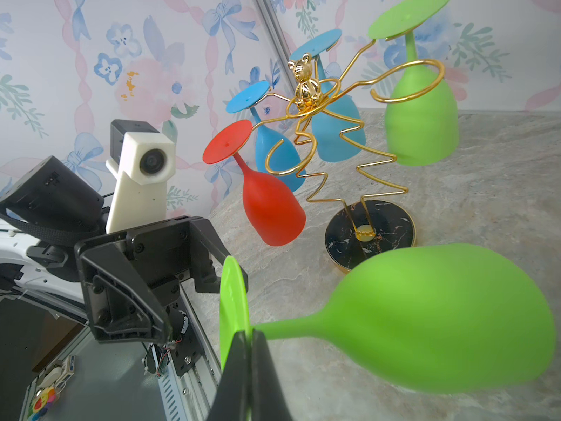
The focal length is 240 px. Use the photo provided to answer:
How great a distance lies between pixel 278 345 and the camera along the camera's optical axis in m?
0.426

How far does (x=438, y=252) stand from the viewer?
0.155 meters

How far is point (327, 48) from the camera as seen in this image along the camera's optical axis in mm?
322

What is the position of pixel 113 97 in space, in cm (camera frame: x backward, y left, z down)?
(-54.2, 42.2, -26.9)

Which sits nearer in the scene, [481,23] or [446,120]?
[446,120]

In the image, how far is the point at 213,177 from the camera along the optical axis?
31.54 inches

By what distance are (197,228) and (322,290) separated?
0.321 metres

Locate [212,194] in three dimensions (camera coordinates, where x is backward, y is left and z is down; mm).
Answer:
(-820, 250, -52)

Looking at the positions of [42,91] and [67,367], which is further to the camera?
[67,367]

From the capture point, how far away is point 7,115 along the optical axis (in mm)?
431

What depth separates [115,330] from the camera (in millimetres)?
143

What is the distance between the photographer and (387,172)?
0.559 metres

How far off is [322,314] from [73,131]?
68.9 cm

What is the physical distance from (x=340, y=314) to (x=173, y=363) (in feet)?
1.640

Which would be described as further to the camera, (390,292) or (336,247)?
(336,247)

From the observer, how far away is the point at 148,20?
546 millimetres

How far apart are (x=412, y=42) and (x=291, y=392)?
0.467 meters

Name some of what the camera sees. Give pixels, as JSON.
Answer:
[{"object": "green wine glass", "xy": [440, 320]}, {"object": "gold wine glass rack", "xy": [312, 98]}]
